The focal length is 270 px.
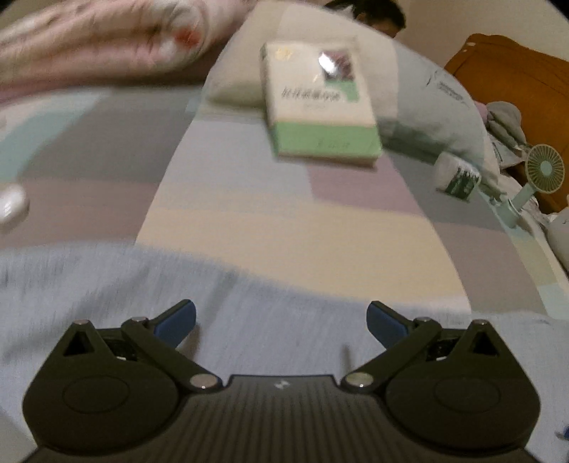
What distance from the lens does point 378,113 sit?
414 millimetres

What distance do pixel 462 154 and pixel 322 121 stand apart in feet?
1.088

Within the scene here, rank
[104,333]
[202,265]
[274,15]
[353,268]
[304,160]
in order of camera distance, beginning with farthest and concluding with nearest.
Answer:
[274,15] → [304,160] → [353,268] → [202,265] → [104,333]

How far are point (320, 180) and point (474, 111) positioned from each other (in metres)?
0.482

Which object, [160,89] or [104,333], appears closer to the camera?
[104,333]

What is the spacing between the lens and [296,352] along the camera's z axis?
0.176 m

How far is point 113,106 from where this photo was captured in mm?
391

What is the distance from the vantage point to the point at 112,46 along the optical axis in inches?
15.20

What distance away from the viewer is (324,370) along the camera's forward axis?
0.559 ft

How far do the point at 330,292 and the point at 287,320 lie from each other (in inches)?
2.04

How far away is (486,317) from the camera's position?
0.235 m

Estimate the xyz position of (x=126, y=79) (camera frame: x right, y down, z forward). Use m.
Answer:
(-0.363, -0.375, 0.457)

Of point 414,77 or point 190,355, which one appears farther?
point 414,77

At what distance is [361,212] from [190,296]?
0.221 m

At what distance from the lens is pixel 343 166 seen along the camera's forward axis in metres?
0.375

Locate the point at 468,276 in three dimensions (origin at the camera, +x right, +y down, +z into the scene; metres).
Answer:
(0.241, 0.047, 0.277)

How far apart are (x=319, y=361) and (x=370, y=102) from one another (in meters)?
0.400

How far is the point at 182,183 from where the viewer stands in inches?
10.92

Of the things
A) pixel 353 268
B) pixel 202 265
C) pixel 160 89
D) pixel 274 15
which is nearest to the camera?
pixel 202 265

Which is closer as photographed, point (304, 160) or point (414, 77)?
point (304, 160)

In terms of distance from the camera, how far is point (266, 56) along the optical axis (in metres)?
0.376

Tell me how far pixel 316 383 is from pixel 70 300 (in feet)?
0.594

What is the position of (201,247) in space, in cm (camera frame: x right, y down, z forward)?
(-7.0, 0.7, 22.5)
